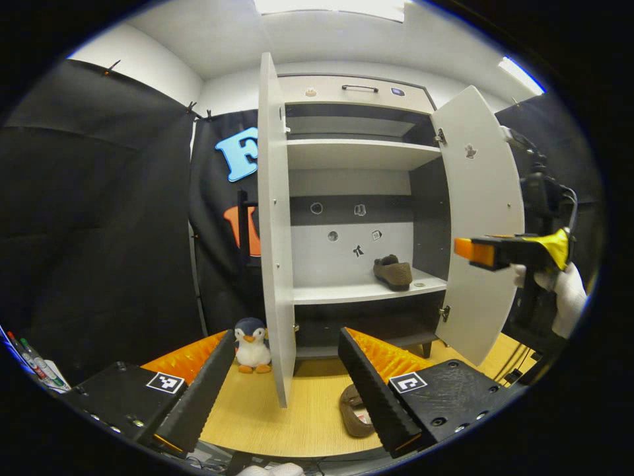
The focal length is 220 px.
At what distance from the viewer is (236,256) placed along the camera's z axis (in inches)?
40.54

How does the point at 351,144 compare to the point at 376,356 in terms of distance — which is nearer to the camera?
the point at 376,356

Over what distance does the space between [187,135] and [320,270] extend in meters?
1.057

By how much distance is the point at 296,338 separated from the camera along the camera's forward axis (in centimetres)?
57.5

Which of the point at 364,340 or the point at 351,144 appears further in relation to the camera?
the point at 351,144

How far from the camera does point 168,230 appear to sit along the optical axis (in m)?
0.785

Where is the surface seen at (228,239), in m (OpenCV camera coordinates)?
(-0.459, 0.009, 1.023)

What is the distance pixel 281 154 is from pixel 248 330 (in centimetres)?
56.9

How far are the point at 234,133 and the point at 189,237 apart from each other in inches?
28.10

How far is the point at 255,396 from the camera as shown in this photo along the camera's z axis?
1.318ft

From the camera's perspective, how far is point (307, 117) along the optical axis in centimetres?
58.4

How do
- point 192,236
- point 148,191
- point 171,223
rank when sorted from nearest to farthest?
point 148,191
point 171,223
point 192,236

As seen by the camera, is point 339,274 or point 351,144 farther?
point 339,274

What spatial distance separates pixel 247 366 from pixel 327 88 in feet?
3.298

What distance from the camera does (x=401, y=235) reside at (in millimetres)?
795

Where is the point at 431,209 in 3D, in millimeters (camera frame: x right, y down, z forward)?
(395, -108, 643)

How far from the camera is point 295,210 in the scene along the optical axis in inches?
29.99

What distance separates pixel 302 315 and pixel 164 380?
28.52 inches

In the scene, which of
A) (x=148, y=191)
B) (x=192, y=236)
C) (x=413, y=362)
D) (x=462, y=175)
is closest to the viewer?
(x=413, y=362)

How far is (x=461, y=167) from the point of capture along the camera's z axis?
437 mm

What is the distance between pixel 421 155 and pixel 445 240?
12.02 inches

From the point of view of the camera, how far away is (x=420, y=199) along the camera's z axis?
714 millimetres

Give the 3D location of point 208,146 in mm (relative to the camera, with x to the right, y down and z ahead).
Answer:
(-597, -597, 973)
